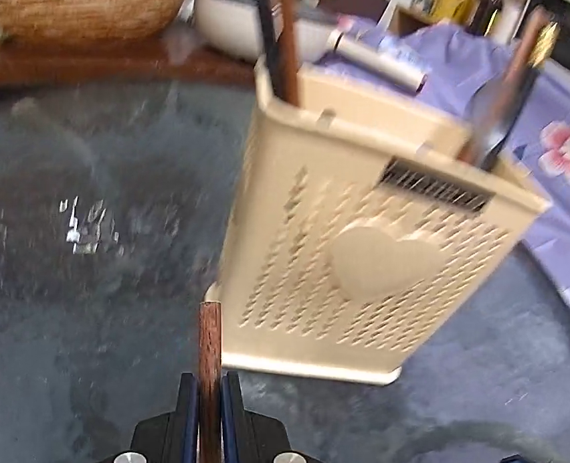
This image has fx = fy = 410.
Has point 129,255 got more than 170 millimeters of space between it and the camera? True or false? true
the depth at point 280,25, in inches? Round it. 6 inches
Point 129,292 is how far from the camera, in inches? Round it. 10 inches
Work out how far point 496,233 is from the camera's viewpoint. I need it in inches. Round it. 7 inches
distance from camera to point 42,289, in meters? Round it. 0.23 meters
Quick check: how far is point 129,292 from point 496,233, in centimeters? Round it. 22 centimeters
